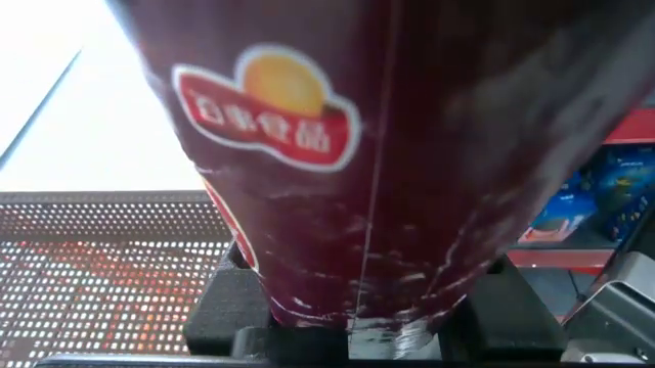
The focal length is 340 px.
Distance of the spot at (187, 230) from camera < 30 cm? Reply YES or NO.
NO
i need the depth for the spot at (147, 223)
about 45.3 cm
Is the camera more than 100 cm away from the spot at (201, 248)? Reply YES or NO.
NO
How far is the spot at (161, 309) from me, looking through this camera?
about 43.1 cm
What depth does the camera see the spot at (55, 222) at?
about 45.7 cm
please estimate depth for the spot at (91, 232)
about 46.5 cm
